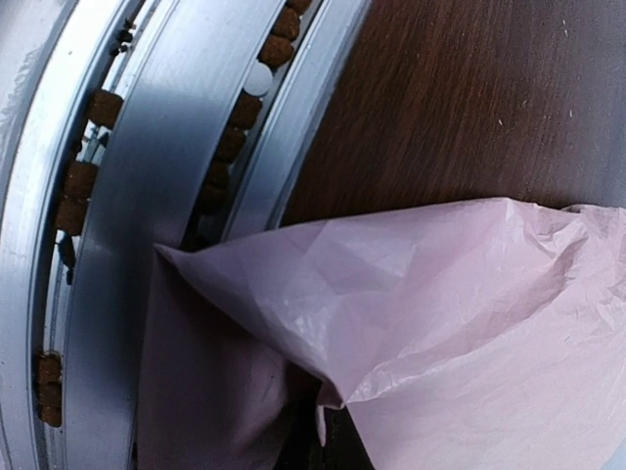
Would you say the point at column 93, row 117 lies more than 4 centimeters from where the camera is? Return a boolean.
True
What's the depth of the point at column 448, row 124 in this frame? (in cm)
9.9
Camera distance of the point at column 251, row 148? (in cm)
7.1
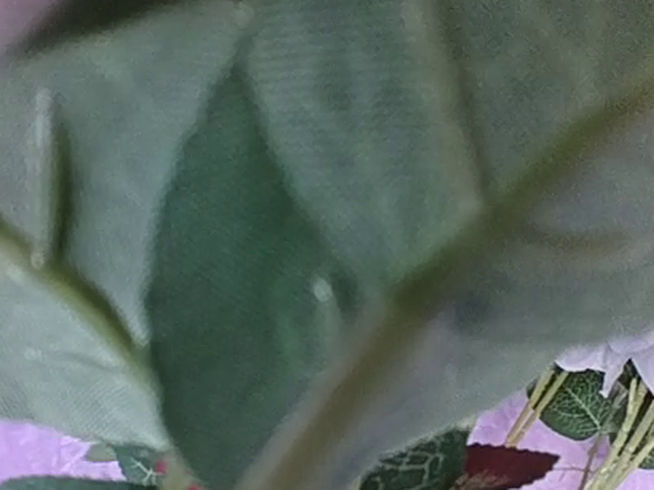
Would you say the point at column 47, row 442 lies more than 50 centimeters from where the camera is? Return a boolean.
False
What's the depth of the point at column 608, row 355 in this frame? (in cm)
17.6
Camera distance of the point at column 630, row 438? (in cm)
16.6
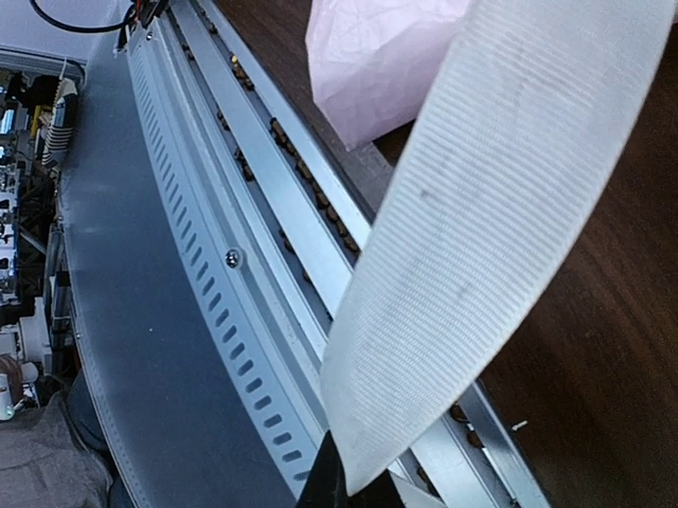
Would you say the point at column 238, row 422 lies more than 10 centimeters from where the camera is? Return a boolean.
True
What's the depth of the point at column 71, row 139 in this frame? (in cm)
51.0
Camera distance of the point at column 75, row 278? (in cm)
45.5
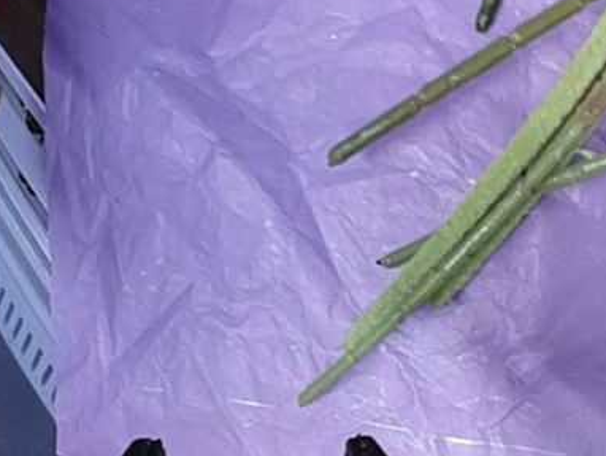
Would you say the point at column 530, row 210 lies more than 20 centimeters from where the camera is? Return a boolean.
False
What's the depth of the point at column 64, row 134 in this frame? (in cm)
24.1
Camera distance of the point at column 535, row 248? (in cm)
15.1
